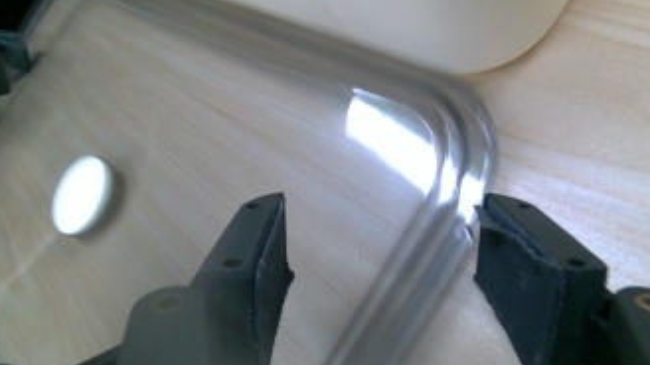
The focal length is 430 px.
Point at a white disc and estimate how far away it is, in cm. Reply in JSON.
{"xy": [85, 184], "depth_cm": 19.1}
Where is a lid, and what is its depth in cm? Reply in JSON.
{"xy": [228, 107], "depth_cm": 17.2}
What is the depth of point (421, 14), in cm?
10.7
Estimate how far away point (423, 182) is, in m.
0.123
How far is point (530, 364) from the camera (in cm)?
7.5
